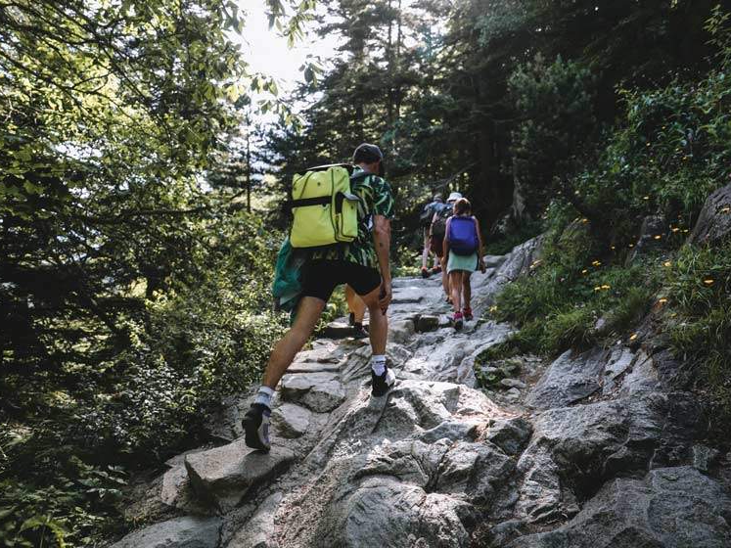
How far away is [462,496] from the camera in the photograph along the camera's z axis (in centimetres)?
271

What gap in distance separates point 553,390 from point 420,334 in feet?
11.1

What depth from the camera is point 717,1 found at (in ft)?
26.8

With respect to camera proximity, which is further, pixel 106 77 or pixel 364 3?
pixel 364 3

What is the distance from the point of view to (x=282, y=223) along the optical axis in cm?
1914

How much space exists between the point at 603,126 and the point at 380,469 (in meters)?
9.44

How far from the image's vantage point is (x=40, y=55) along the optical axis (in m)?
5.09

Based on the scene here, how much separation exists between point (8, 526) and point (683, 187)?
23.5 ft

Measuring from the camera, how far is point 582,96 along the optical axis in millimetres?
9618

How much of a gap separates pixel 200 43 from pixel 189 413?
12.0 ft

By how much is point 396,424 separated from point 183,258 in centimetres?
388

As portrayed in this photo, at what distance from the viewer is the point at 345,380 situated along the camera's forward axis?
17.0 feet

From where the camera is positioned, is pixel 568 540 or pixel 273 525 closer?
pixel 568 540

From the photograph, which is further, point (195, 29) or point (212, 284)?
point (212, 284)

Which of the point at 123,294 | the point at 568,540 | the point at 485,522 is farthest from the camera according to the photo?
the point at 123,294

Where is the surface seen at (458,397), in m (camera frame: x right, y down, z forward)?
(0.85, 1.13, 3.99)

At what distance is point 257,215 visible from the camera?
6627mm

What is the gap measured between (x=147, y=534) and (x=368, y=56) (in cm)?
2101

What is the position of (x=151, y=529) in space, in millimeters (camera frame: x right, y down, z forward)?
(-1507, 1806, 3187)

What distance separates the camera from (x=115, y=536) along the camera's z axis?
11.0ft

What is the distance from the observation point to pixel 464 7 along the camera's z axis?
16.1 m

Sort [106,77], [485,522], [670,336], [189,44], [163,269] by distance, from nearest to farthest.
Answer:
[485,522] → [670,336] → [189,44] → [106,77] → [163,269]

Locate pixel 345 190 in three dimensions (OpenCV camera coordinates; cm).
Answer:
(-15, -64, 339)
